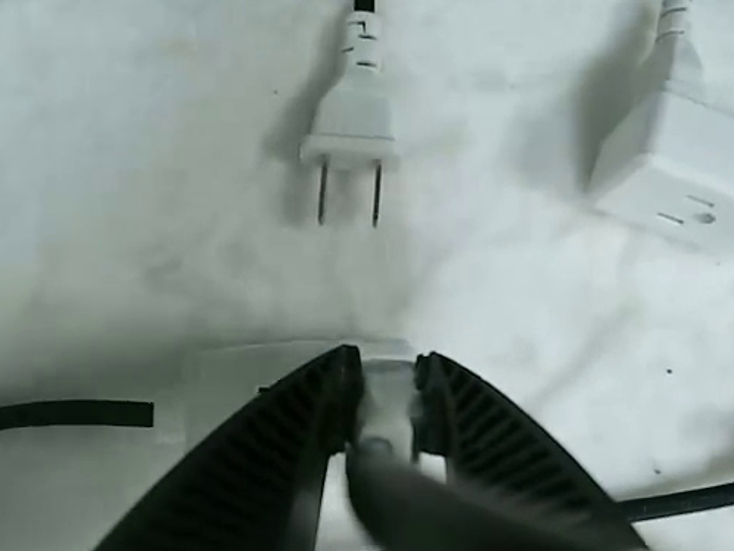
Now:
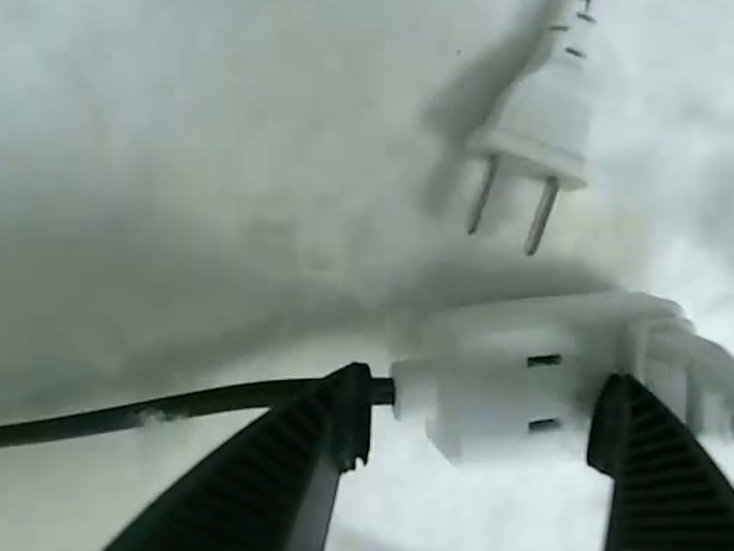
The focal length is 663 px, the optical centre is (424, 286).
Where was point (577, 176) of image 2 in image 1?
[393, 153]
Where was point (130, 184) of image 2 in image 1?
[37, 265]
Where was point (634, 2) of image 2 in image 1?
[406, 16]
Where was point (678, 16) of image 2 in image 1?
[445, 17]
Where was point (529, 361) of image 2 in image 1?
moved
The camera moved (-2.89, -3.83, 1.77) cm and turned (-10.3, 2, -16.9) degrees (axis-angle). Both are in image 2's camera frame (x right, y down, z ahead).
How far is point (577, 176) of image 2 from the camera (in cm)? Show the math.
In image 1: (393, 153)
Lens distortion: small
Corrected for the turn = (393, 153) rotated by (10.3, -2, 16.9) degrees = (428, 17)
Shift in y = 17 - 176 = -159 px
Pixels from centre = 17 - 286 = -269 px
Depth = (focal length * move down - pixels from centre * move ahead) / shift = (663 * (-3.83) - (-269) * 1.77) / (-159) = (-2539.29 - (-476.13)) / (-159) = -2063.16 / (-159) = 13.0 cm
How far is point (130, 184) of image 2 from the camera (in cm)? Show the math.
In image 1: (37, 265)
Lens distortion: small
Corrected for the turn = (37, 265) rotated by (10.3, -2, 16.9) degrees = (32, 20)
Shift in y = 20 - 184 = -164 px
Pixels from centre = 20 - 286 = -266 px
Depth = (focal length * move down - pixels from centre * move ahead) / shift = (663 * (-3.83) - (-266) * 1.77) / (-164) = (-2539.29 - (-470.82)) / (-164) = -2068.47 / (-164) = 12.6 cm
